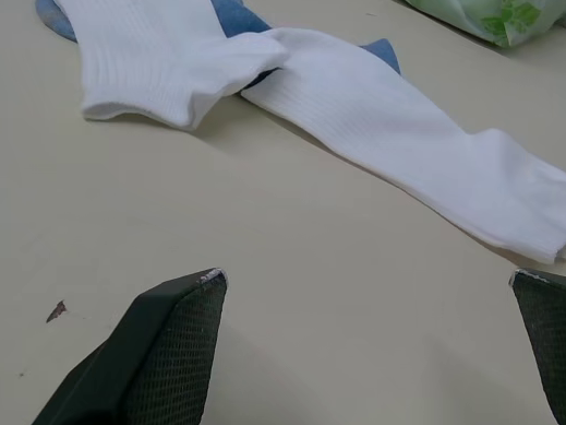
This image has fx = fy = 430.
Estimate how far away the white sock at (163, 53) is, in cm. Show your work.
True span: about 9.8 cm
Edge pixels: (81, 53), (285, 53)
Span in the image = 285 - 81 = 204 px
Depth = focal length * true span / span in the image = 430 * 9.8 / 204 = 20.7 cm
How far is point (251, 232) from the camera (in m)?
0.160
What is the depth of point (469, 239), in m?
0.195
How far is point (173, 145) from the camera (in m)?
0.181
